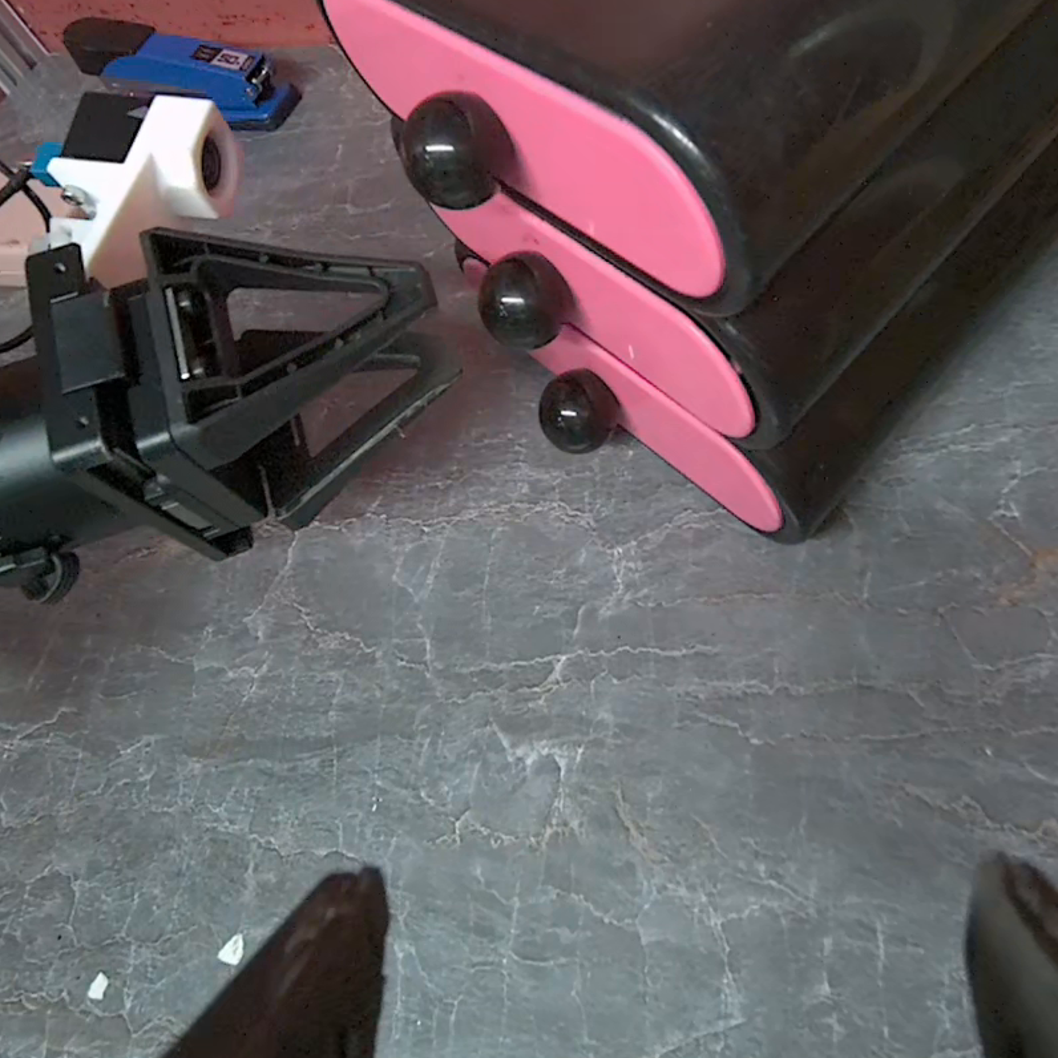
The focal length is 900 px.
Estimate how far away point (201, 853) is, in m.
0.317
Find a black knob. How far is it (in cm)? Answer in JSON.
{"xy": [455, 138], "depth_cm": 24.1}
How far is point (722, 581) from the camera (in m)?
0.330
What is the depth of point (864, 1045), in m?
0.245
